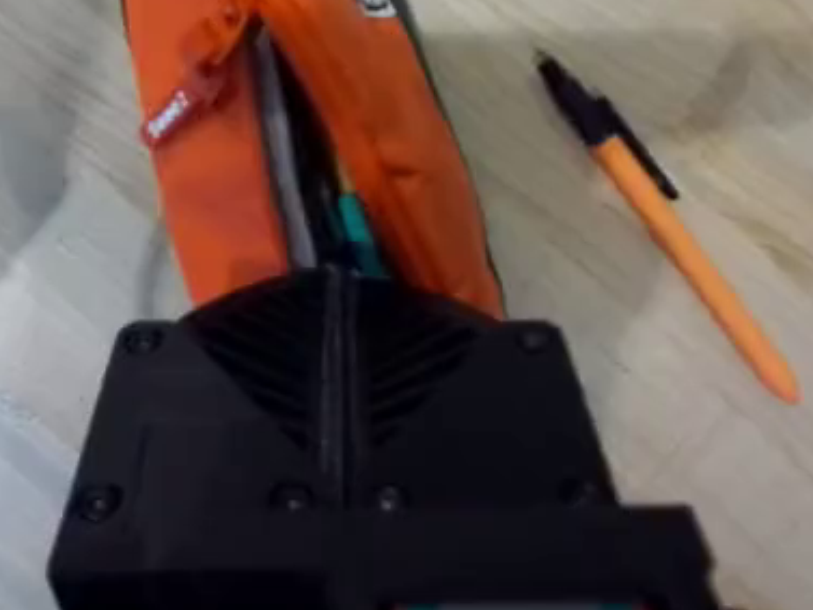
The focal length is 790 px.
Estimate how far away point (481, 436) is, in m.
0.122
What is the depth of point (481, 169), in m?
0.276
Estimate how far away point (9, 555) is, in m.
0.318
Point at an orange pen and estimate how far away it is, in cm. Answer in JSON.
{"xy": [678, 233], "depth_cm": 26.8}
